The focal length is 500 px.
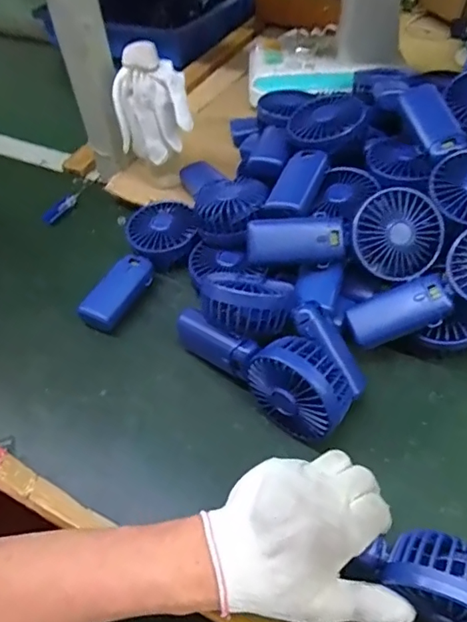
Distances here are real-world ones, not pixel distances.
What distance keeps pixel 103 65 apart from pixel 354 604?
2.002 feet

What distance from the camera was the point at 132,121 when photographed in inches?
23.20

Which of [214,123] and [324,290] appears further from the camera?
[214,123]

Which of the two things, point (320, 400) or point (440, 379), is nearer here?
point (320, 400)

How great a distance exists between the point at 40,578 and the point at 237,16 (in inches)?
40.86

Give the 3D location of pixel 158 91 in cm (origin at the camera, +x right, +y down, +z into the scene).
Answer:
(-8.4, -24.8, 56.3)

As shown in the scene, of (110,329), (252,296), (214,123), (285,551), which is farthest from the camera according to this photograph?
(214,123)

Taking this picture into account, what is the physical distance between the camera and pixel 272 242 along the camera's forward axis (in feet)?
1.552

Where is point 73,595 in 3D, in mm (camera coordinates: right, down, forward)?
(-100, 177, 311)

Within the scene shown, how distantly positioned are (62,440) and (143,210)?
0.924 feet

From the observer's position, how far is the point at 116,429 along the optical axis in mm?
474

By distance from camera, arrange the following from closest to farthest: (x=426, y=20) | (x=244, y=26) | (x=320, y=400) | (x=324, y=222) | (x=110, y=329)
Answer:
(x=320, y=400) → (x=324, y=222) → (x=110, y=329) → (x=426, y=20) → (x=244, y=26)

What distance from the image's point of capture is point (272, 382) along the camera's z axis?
41.8cm

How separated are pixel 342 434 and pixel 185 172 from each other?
1.281 feet

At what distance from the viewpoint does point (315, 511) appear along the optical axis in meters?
0.324

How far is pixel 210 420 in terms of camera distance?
485 millimetres

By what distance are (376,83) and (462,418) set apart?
45.0 centimetres

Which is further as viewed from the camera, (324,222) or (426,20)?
(426,20)

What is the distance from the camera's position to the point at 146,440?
18.62 inches

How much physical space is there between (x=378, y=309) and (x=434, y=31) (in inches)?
27.48

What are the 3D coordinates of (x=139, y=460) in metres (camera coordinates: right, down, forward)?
(-0.087, 0.139, 0.463)

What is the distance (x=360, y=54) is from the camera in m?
0.750

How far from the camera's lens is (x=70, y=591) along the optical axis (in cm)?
31.0
